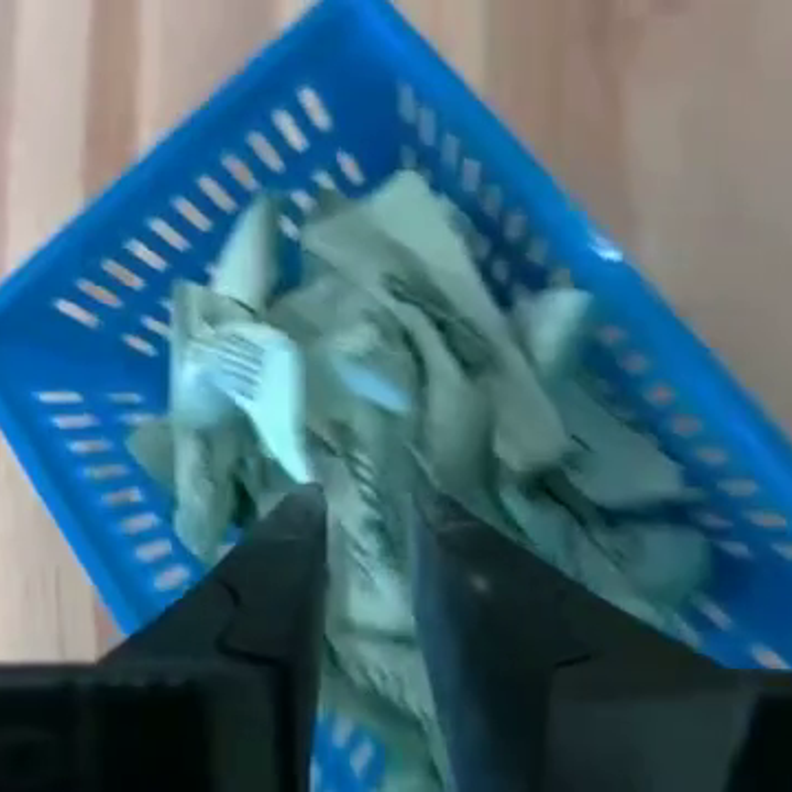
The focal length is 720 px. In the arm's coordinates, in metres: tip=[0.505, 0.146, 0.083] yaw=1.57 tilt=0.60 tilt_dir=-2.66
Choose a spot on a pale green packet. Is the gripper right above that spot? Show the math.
Pale green packet: pixel (368, 639)
Where the gripper would land: (396, 527)
Gap right in the picture ≈ -0.007 m
Gap up in the picture ≈ -0.021 m
Picture right, in the arm's axes = (cos(yaw), sin(yaw)) = (cos(1.57), sin(1.57)) = (0.001, 1.000)
Picture up, in the arm's axes = (-sin(yaw), cos(yaw)) = (-1.000, 0.001)
Move = gap right × picture right + gap up × picture up = -0.007 × (0.001, 1.000) + (-0.021) × (-1.000, 0.001) = (0.021, -0.007) m
Goal = tip + move = (0.505, 0.146) + (0.021, -0.007) = (0.526, 0.139) m
Length of the move = √(0.021² + (-0.007)²) = 0.022 m
Lined up (within 0.02 m)? 0.022 ≥ 0.02, so no
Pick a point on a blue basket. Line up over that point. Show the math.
Blue basket: pixel (42, 331)
Where the gripper would land: (396, 527)
Gap right in the picture ≈ -0.077 m
Gap up in the picture ≈ 0.042 m
Picture right, in the arm's axes = (cos(yaw), sin(yaw)) = (cos(1.57), sin(1.57)) = (0.001, 1.000)
Picture up, in the arm's axes = (-sin(yaw), cos(yaw)) = (-1.000, 0.001)
Move = gap right × picture right + gap up × picture up = -0.077 × (0.001, 1.000) + 0.042 × (-1.000, 0.001) = (-0.042, -0.077) m
Goal = tip + move = (0.505, 0.146) + (-0.042, -0.077) = (0.463, 0.069) m
Length of the move = √((-0.042)² + (-0.077)²) = 0.088 m
Lined up already (within 0.02 m)? 0.088 ≥ 0.02, so no
